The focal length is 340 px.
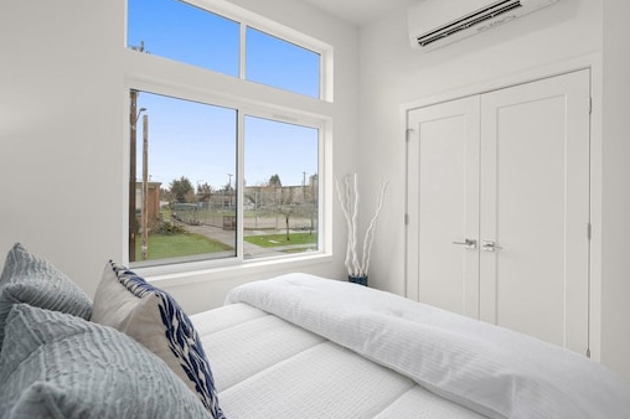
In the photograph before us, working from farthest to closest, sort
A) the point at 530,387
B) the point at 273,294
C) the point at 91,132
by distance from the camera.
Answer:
the point at 91,132 > the point at 273,294 > the point at 530,387

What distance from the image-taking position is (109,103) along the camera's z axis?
6.65 ft

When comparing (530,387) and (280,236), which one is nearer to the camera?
(530,387)

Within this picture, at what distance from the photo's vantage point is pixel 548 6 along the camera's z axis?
7.47ft

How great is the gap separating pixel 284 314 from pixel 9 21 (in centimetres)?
208

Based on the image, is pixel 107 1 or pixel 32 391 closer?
pixel 32 391

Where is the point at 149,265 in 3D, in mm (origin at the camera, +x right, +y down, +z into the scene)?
(-1198, 404, 2387)

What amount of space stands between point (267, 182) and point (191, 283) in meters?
1.13

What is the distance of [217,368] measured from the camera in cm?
113

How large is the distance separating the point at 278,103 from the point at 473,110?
1581 millimetres

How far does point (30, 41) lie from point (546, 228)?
333cm

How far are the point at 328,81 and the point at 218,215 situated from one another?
5.62 ft

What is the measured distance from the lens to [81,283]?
76.0 inches

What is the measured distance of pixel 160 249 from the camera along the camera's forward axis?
2455 millimetres

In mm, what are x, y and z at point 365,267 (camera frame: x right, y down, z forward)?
(481, 556, 3304)

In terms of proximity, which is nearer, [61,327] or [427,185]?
[61,327]

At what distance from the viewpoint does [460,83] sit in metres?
2.70

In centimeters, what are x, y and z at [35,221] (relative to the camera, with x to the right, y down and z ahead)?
(-153, 6, 177)

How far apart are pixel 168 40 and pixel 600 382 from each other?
9.65 feet

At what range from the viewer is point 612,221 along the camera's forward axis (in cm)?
180

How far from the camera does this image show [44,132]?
70.6 inches

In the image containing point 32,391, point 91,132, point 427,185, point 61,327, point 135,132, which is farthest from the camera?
point 427,185

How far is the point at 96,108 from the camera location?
1.97 m
